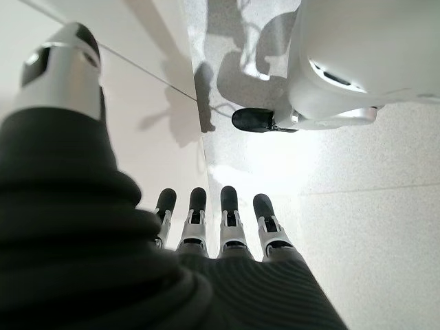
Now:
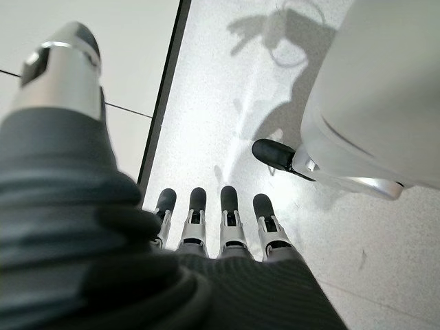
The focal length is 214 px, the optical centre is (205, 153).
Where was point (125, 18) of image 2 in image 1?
out of view
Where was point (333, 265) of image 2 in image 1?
[422, 167]
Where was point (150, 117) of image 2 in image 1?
[192, 98]
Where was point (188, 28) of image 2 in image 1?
out of view
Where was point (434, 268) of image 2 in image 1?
out of view
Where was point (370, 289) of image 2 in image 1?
out of view
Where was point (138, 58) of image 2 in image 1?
[175, 32]
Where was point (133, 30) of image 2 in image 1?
out of view
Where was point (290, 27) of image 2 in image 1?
out of view
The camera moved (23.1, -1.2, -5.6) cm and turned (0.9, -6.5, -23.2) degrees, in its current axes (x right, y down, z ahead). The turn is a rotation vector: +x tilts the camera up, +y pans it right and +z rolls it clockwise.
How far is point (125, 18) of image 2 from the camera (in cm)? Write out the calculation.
In image 1: out of view, so can't triangulate
Estimated depth ≈ 41.7 cm
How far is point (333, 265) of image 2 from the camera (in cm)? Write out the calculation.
In image 1: (422, 167)
Lens distortion: too large to triangulate
Estimated depth ≈ 55.4 cm
